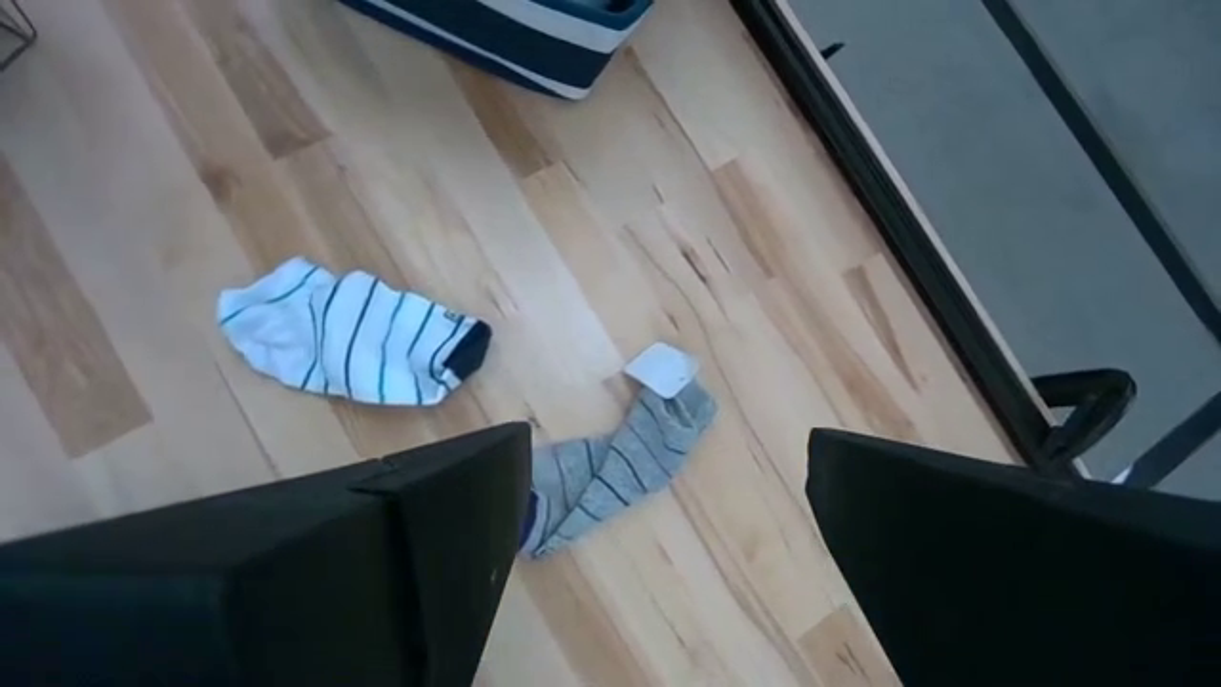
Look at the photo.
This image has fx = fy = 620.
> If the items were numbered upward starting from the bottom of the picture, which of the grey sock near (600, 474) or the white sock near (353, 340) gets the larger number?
The white sock
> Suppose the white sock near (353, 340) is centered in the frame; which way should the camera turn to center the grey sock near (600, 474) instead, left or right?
Right
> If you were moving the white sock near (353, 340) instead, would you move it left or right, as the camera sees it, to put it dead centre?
Right
